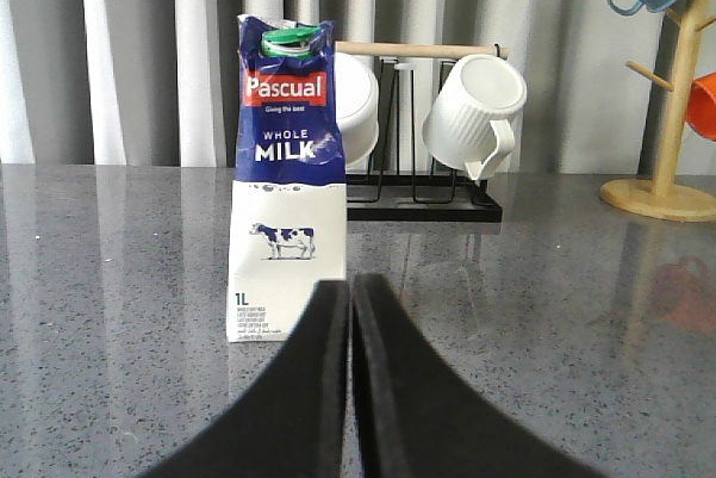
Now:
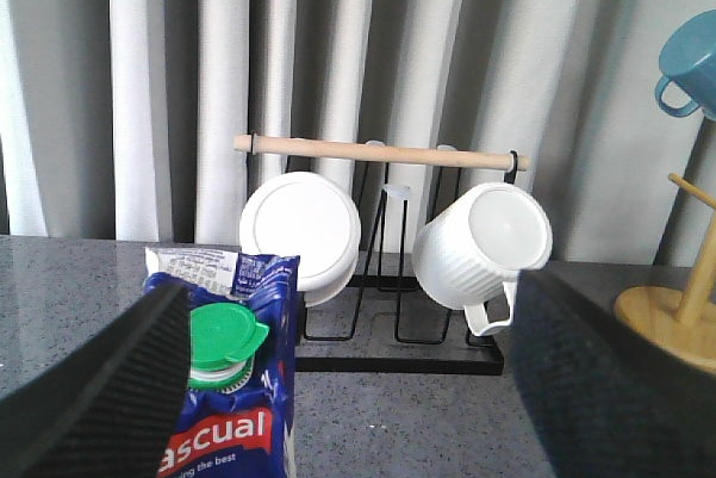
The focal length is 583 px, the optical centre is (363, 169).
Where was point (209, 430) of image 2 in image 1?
[288, 85]
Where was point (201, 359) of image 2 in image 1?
[282, 37]
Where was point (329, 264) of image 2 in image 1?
[356, 109]
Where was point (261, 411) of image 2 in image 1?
[319, 76]
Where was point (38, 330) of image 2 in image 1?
[131, 205]
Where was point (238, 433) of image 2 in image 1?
[306, 92]
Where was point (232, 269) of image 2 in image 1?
[293, 26]
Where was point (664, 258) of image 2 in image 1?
[646, 167]
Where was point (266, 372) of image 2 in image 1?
[321, 50]
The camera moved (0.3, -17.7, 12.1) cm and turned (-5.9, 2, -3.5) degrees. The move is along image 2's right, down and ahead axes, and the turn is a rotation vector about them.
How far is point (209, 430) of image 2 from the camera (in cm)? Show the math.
Match in image 1: (288, 85)
Lens distortion: small
Corrected for the turn = (288, 85) rotated by (5.9, -2, 3.5) degrees = (273, 17)
Shift in y = 17 - 430 = -413 px
Pixels from centre = 17 - 169 = -152 px
Depth = (focal length * move down - pixels from centre * move ahead) / shift = (583 * (-17.7) - (-152) * 12.1) / (-413) = (-10319.1 - (-1839.2)) / (-413) = -8479.9 / (-413) = 20.5 cm
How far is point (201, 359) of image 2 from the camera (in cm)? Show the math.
Match in image 1: (282, 37)
Lens distortion: small
Corrected for the turn = (282, 37) rotated by (5.9, -2, 3.5) degrees = (269, -34)
Shift in y = -34 - 359 = -393 px
Pixels from centre = -34 - 169 = -203 px
Depth = (focal length * move down - pixels from centre * move ahead) / shift = (583 * (-17.7) - (-203) * 12.1) / (-393) = (-10319.1 - (-2456.3)) / (-393) = -7862.8 / (-393) = 20.0 cm
